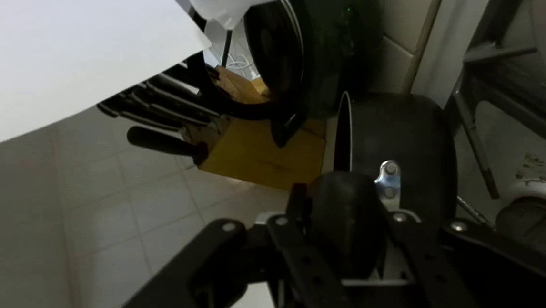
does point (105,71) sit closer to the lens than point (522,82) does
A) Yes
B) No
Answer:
B)
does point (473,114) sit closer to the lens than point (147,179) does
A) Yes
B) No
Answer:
A)
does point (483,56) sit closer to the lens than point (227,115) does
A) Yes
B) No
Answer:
A)
